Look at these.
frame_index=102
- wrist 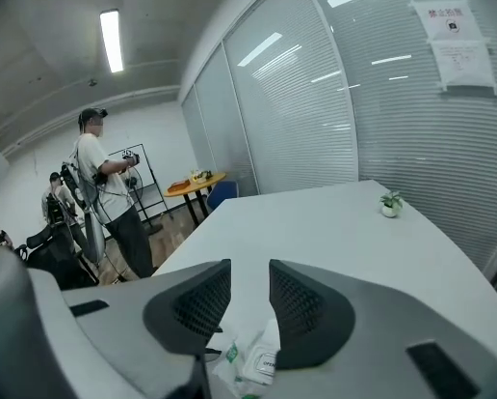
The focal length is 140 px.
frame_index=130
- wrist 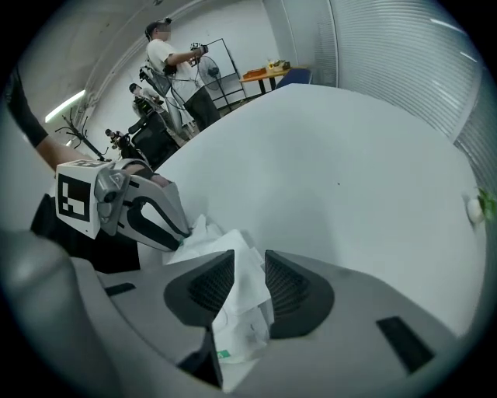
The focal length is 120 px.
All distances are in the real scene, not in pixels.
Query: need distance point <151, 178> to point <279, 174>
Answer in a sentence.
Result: A string stretched from point <151, 178> to point <279, 174> would measure 0.21 metres.
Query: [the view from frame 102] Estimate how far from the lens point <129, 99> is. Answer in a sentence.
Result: Along the camera's viewing axis, point <129, 99> is 2.47 metres out.
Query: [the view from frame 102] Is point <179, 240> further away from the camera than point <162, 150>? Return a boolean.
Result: false
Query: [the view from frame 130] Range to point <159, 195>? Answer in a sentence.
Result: Judging by eye, point <159, 195> is 0.14 metres from the camera.
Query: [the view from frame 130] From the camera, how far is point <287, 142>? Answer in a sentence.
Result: Seen from the camera, point <287, 142> lies at a depth of 0.26 metres.
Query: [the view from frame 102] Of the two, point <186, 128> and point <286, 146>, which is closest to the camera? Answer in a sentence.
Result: For point <186, 128> versus point <286, 146>, closer to the camera is point <286, 146>.
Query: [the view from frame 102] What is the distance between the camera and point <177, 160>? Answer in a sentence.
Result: Point <177, 160> appears at a camera distance of 3.67 metres.
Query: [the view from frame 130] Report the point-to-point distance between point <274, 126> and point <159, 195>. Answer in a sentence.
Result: As the crow flies, point <274, 126> to point <159, 195> is 0.33 metres.
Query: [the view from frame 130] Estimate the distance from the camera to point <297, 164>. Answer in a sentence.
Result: Point <297, 164> has a depth from the camera of 0.21 metres.
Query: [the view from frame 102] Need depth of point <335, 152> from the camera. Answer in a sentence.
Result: The range from the camera to point <335, 152> is 0.94 metres.
